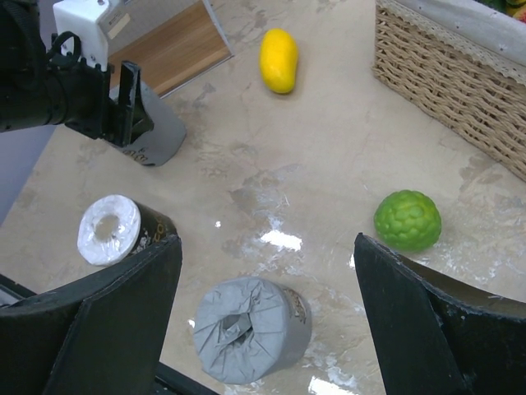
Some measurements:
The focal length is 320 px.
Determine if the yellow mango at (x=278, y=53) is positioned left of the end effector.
no
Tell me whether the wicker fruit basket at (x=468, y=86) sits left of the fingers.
no
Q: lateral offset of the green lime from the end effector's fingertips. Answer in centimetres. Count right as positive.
15.5
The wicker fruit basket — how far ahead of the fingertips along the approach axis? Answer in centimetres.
25.2
